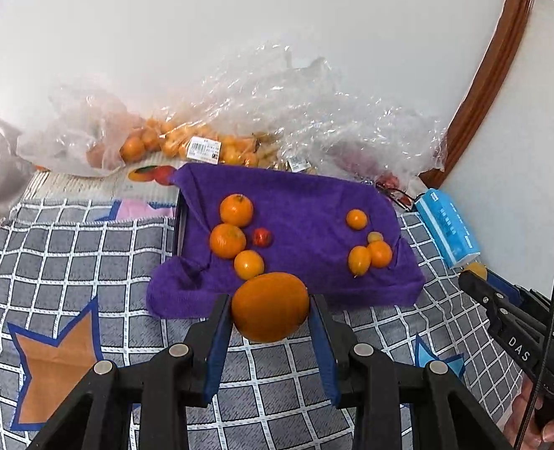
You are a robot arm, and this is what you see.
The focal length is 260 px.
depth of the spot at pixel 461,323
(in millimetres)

323

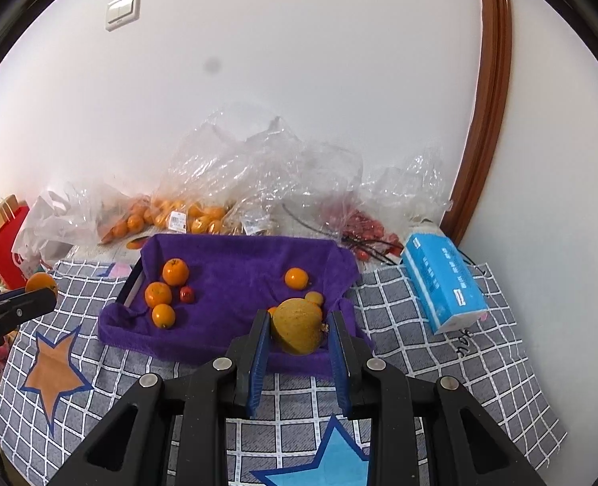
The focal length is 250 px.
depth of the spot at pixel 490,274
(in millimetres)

404

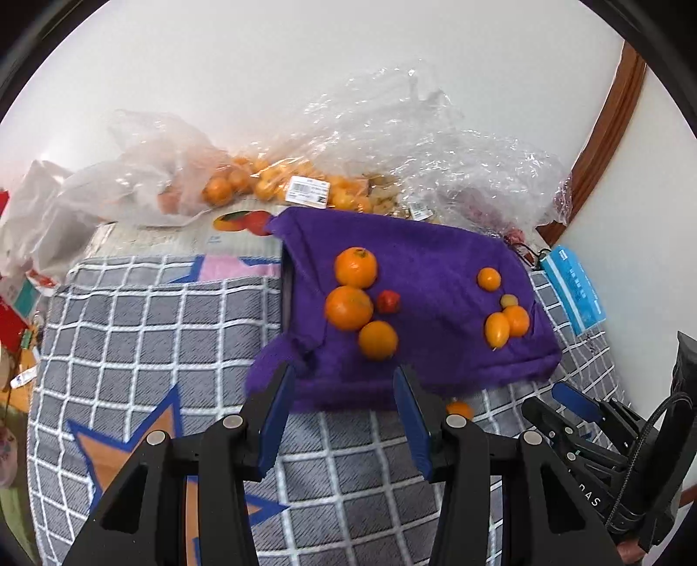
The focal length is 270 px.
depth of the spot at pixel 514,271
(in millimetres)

334

